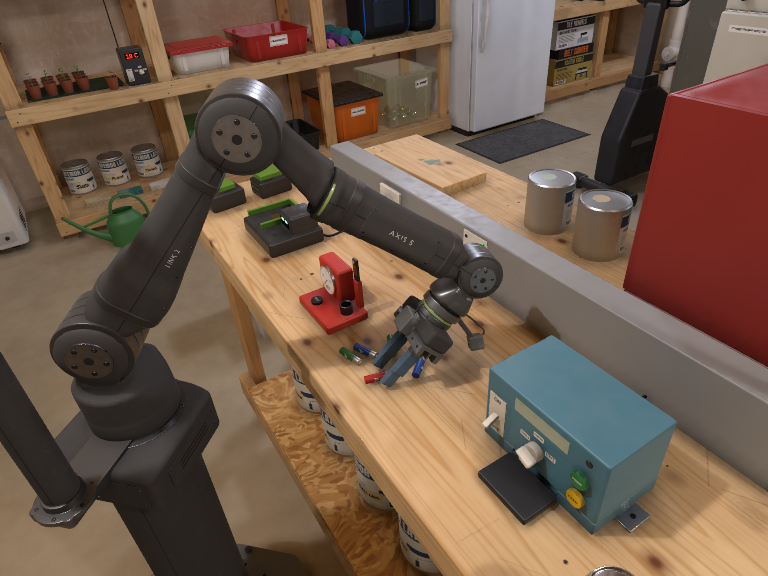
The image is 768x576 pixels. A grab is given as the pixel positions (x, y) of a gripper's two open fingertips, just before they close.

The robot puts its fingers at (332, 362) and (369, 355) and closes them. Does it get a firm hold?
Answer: No

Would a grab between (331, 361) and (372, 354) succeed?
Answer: No

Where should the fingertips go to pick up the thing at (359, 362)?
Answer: [[334, 352], [366, 366]]

